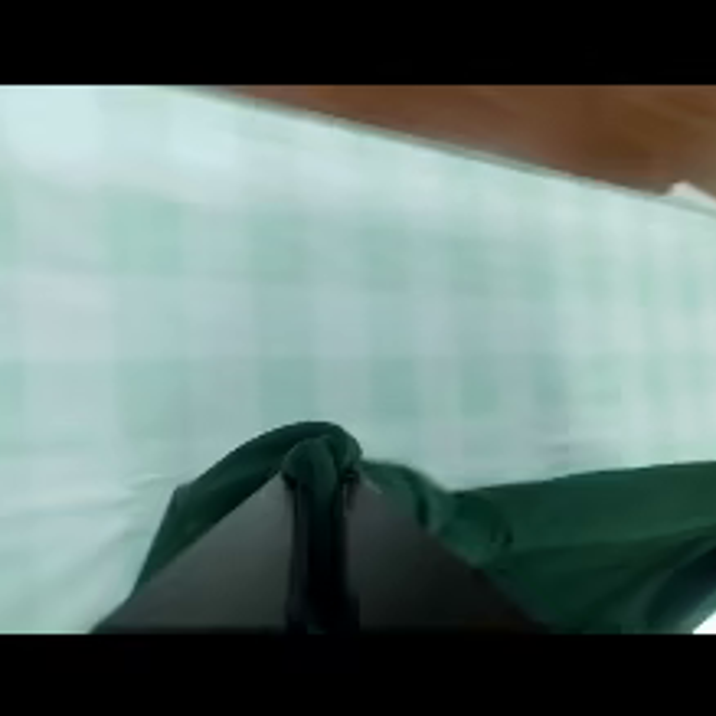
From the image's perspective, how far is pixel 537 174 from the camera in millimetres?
616

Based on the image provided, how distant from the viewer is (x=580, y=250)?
647 mm

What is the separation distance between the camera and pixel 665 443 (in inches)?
27.19

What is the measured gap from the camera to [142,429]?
37.1 centimetres

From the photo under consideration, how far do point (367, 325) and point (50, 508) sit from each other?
0.714 ft

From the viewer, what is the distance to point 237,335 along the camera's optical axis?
0.42 metres

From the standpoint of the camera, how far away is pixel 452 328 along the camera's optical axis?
0.53 meters

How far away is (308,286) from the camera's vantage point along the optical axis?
1.493ft

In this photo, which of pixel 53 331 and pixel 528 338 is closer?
pixel 53 331

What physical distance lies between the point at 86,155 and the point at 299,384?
6.34 inches

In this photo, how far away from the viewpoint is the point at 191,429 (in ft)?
1.27

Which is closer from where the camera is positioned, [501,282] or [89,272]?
[89,272]

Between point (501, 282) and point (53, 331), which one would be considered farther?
point (501, 282)

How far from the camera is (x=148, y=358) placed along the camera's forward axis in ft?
1.25

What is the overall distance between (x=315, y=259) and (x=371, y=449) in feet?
0.38

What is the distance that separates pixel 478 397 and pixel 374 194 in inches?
6.00

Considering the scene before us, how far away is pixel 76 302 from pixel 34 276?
0.072ft

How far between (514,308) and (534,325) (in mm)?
24

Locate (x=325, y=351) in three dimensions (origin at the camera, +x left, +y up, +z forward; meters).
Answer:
(0.019, 0.004, 0.455)

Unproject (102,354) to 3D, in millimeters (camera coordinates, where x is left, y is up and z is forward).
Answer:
(120, 2, 366)

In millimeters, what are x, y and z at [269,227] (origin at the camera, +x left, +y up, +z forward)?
(50, 74, 442)
